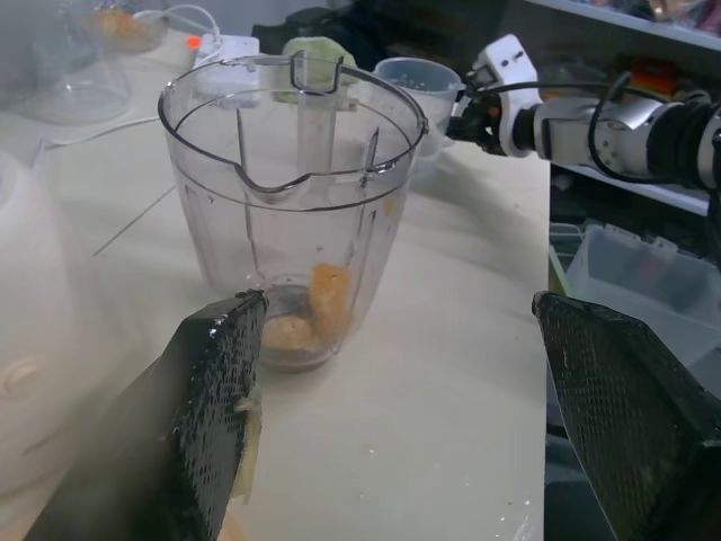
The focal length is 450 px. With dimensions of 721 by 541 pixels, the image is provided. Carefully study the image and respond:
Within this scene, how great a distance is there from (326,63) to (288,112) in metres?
0.036

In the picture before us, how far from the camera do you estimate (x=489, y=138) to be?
0.482 metres

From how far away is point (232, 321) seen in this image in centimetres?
7.9

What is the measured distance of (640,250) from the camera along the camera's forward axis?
121.2cm

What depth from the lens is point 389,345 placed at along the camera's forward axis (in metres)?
0.339

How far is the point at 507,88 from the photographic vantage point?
0.437 metres

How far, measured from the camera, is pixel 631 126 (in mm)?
355

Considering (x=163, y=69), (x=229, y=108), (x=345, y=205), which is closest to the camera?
(x=345, y=205)

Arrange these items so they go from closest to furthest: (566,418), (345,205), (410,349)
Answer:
(566,418), (345,205), (410,349)

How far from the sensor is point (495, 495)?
269 mm

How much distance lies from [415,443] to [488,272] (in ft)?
0.622

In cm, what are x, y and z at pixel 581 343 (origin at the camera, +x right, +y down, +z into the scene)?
(4.0, 1.3, 8.0)

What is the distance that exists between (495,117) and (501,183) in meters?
0.090

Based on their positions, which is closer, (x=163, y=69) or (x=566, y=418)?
(x=566, y=418)

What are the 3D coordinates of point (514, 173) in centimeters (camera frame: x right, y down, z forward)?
(19.4, -12.2, 55.8)

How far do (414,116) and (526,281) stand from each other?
241mm

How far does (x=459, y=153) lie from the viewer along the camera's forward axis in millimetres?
571

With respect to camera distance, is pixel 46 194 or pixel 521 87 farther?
pixel 521 87

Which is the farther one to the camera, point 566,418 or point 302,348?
point 302,348

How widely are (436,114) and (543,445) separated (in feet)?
1.100

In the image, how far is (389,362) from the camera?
0.328m

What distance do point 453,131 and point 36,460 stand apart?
47.0cm

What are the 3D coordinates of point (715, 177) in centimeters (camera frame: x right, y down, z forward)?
(25.3, -6.5, 31.1)
